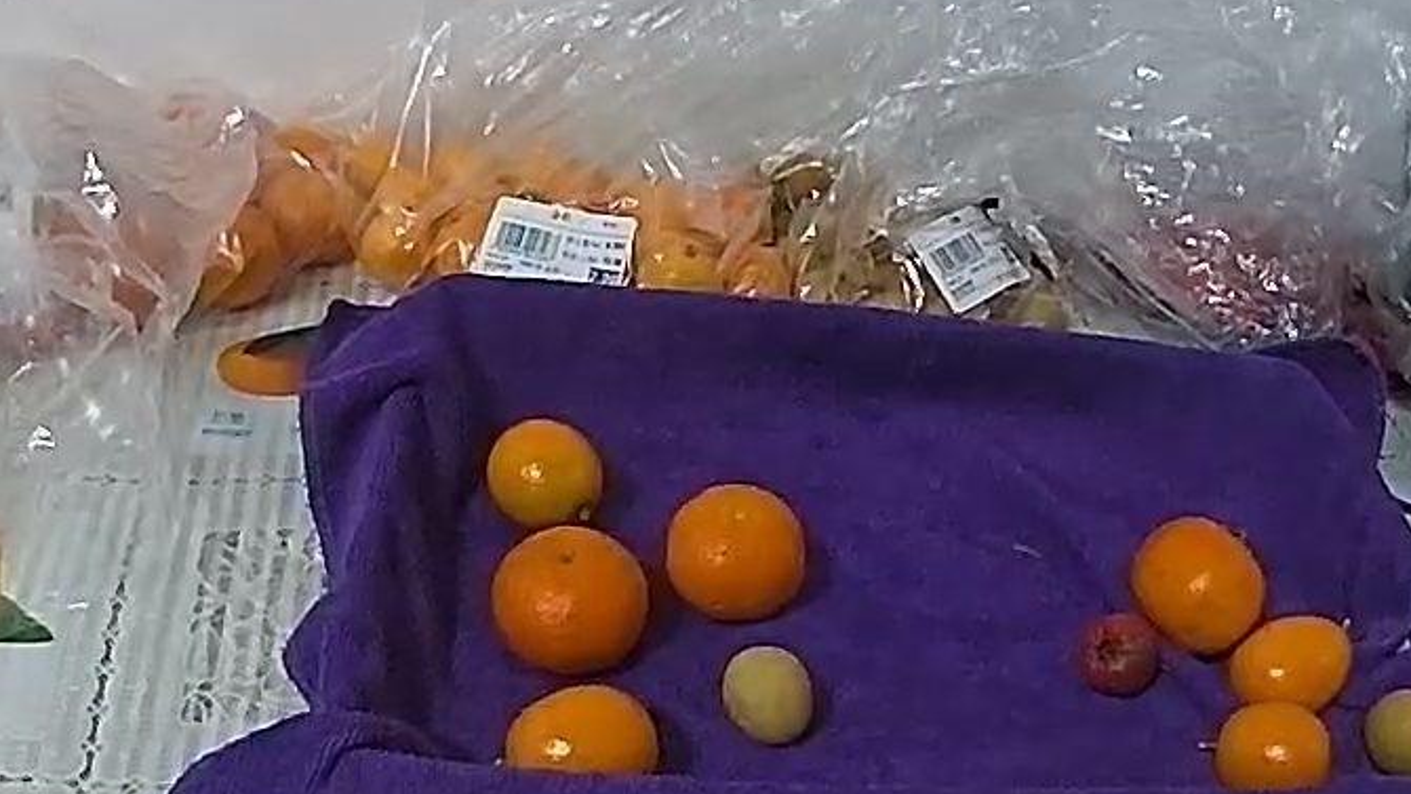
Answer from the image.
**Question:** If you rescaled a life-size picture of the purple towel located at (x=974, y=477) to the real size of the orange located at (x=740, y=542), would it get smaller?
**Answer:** yes

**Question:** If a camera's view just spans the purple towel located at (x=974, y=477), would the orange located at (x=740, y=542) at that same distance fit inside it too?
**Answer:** yes

